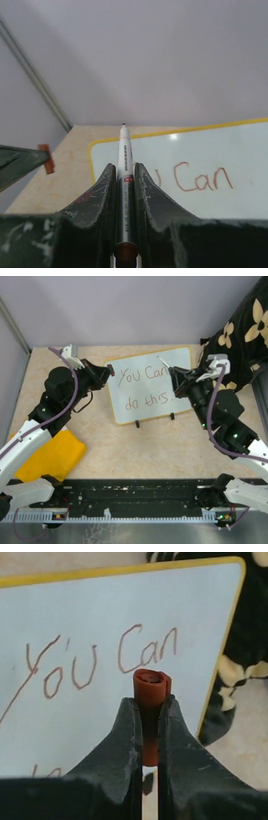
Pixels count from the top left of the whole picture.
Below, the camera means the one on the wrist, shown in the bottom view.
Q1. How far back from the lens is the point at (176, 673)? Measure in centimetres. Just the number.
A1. 44.1

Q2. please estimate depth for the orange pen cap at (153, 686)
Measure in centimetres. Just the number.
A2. 13.7

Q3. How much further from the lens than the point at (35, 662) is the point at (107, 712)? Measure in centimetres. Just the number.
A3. 9.5

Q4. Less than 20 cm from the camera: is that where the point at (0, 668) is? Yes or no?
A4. no

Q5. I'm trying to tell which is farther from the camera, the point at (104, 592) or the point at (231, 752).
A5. point at (231, 752)

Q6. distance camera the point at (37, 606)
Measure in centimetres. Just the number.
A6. 26.6

